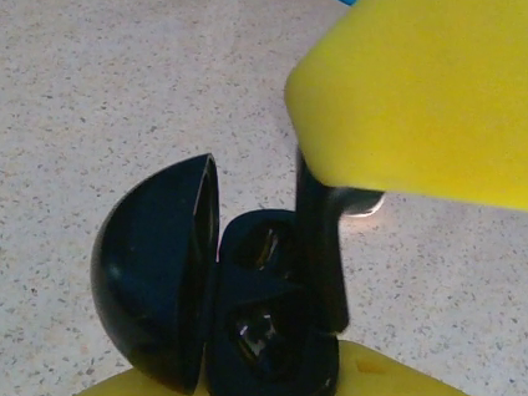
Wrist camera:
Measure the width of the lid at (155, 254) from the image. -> 19 millimeters
